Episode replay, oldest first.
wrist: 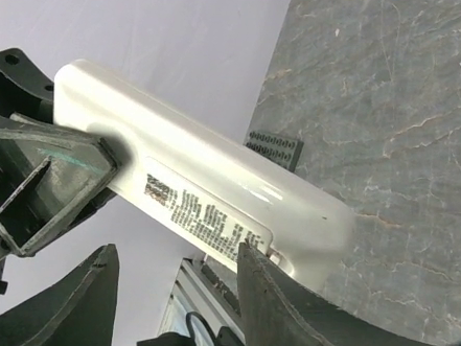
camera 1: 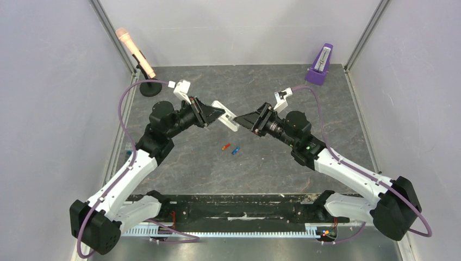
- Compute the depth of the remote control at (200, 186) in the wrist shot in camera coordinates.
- That's 16 cm.
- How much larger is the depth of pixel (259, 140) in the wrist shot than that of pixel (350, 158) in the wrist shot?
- 17 cm.
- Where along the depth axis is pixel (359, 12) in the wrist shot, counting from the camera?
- Looks like 56 cm.
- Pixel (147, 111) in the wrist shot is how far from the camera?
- It's about 17 cm away.
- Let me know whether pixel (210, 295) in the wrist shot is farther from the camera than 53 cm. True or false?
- True
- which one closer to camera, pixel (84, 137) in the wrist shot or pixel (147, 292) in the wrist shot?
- Pixel (84, 137) in the wrist shot sits closer.
